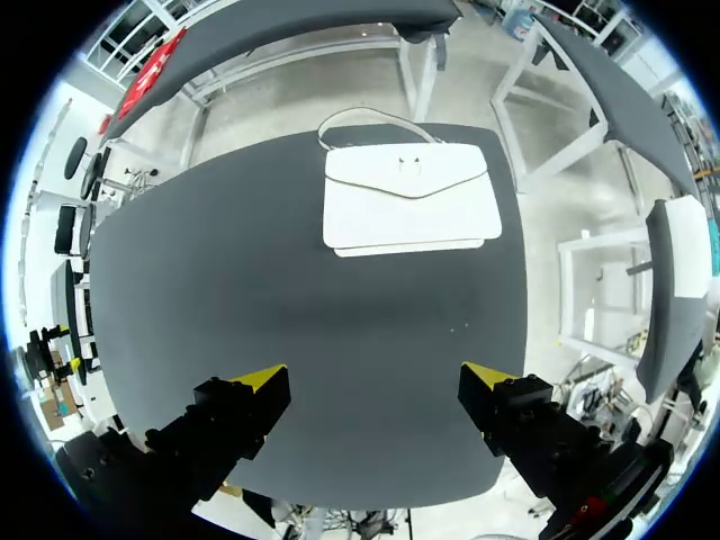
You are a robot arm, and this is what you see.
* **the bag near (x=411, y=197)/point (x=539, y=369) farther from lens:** point (x=539, y=369)
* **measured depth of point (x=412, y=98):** 1010 millimeters
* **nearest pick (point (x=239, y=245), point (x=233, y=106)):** point (x=239, y=245)
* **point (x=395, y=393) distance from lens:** 301 millimeters
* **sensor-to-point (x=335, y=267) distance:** 308 millimeters
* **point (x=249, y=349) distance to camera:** 312 millimeters
